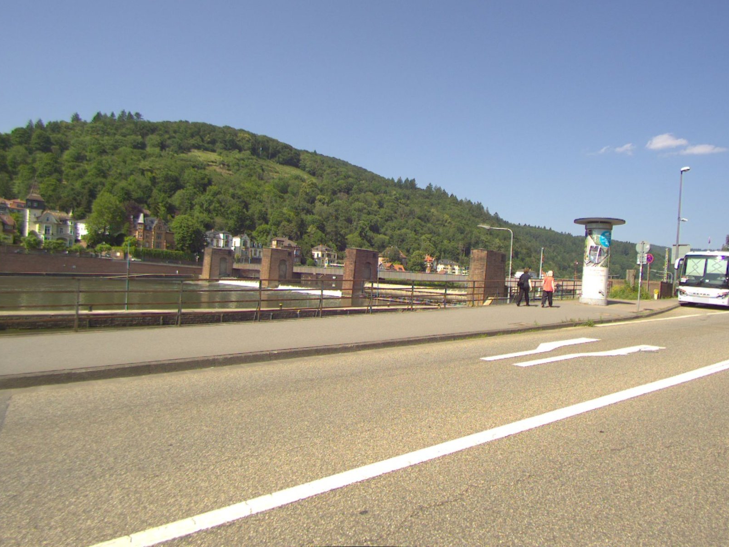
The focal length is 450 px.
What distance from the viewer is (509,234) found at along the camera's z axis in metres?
22.4

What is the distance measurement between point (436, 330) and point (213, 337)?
17.3ft

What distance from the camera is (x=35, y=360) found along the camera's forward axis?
6370 mm

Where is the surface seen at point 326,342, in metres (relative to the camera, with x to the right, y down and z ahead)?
(-0.75, 1.31, 8.87)

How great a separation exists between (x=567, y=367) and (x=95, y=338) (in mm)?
8122

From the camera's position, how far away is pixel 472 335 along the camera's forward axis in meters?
11.4

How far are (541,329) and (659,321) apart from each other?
6.46 metres

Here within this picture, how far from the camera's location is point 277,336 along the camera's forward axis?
9.21 m

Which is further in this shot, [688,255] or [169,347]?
[688,255]

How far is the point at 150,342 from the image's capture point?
7.97 m

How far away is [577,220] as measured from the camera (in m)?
24.7

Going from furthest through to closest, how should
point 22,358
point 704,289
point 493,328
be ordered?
1. point 704,289
2. point 493,328
3. point 22,358

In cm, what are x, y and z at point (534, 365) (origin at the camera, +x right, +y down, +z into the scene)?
(290, 152, 767)

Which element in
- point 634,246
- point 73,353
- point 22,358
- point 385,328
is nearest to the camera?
point 22,358

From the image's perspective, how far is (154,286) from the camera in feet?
32.1

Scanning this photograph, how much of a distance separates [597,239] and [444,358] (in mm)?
18471

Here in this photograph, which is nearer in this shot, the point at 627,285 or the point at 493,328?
the point at 493,328

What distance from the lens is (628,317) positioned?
1741 cm

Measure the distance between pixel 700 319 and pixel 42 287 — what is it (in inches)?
829

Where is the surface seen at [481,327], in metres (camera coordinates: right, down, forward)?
(3.14, 1.41, 12.07)

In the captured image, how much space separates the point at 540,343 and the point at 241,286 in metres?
7.27

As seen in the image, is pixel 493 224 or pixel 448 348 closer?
pixel 448 348

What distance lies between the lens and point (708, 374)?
7256mm
